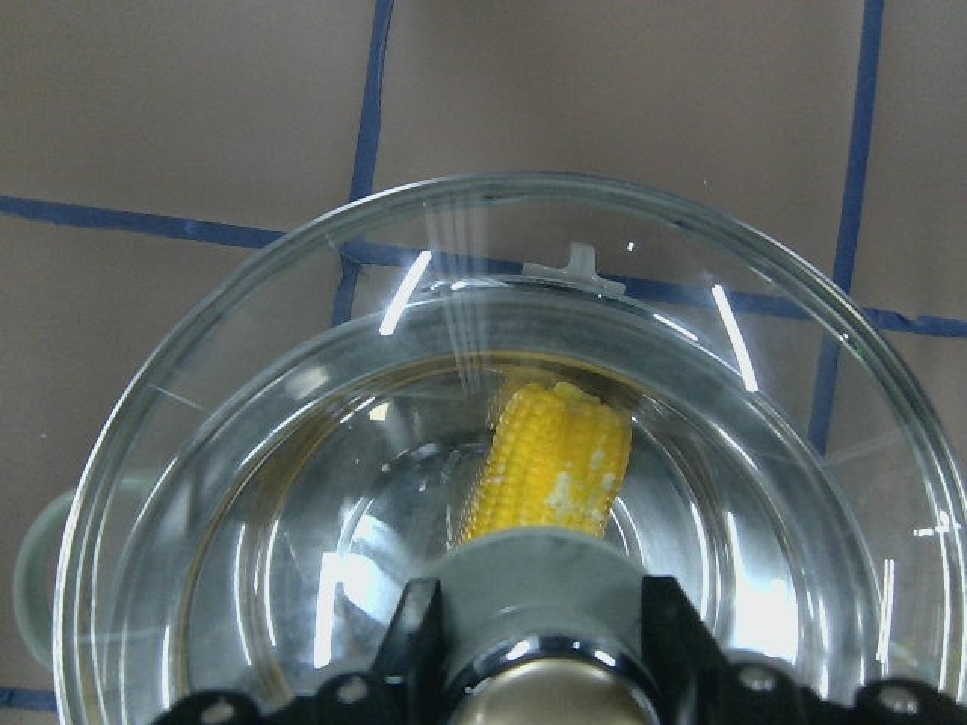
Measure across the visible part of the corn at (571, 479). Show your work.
Real span ≈ 5.1 cm
Endpoints: (488, 453), (617, 494)
Span in pixels = √((617 − 488)² + (494 − 453)²) = 135 px
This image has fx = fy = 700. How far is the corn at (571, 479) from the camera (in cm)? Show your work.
Distance = focal length × real span ÷ span in pixels = 700 × 5.1 ÷ 135 = 26.4 cm
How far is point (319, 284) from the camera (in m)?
0.34
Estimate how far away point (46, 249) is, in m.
0.34
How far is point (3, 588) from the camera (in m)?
0.34
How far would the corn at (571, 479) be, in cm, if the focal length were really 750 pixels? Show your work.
Distance = focal length × real span ÷ span in pixels = 750 × 5.1 ÷ 135 = 28.3 cm
